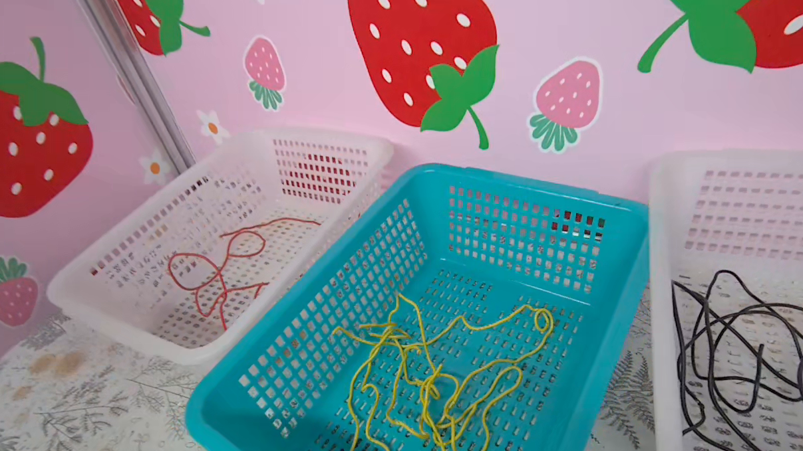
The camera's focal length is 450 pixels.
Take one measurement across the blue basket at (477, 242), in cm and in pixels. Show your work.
Actual size ≈ 26.1 cm
Edges: (265, 316), (587, 437)
Apparent size = √((587 − 265)² + (437 − 316)²) = 344 px
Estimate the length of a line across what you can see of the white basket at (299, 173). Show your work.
Actual size ≈ 35.3 cm
Edges: (115, 339), (324, 130)
Apparent size = √((324 − 115)² + (339 − 130)²) = 296 px
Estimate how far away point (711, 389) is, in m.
0.356
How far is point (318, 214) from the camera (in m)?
0.653
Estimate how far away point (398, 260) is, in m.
0.494
